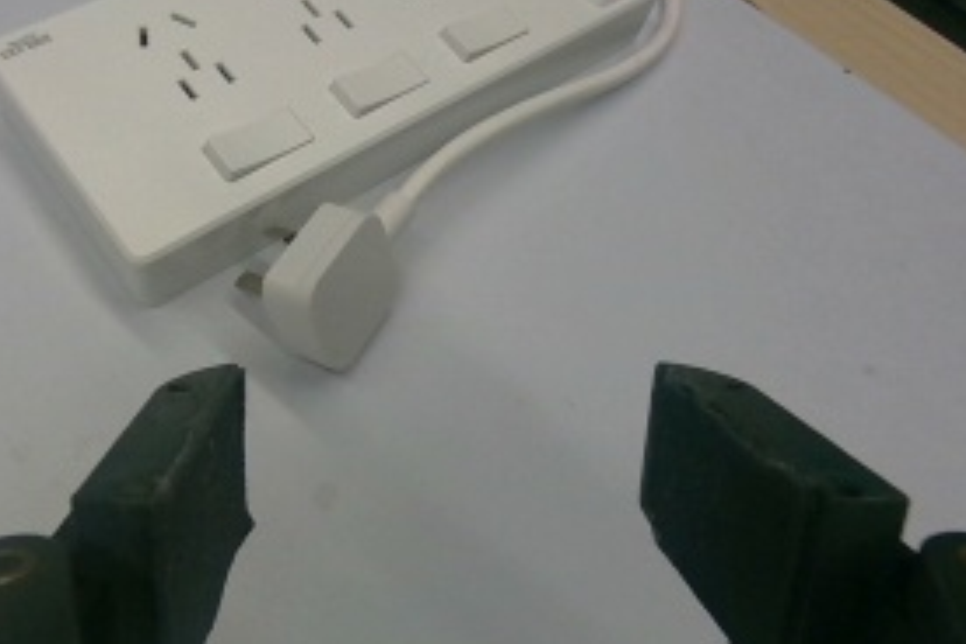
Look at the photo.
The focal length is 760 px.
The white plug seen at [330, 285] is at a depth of 19.2 cm.
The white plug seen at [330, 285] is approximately 4.0 cm in width.
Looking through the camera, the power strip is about 21.8 cm away.
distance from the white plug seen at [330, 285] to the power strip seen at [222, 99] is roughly 7.0 cm
